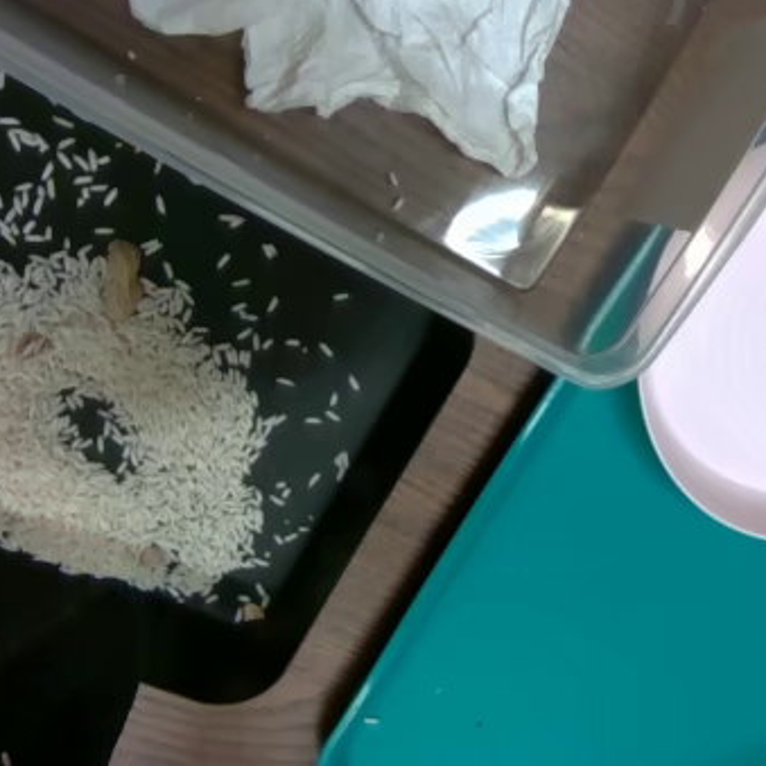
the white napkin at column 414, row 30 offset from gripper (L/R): Left 2.8cm.
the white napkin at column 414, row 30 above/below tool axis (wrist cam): Up 6.4cm.
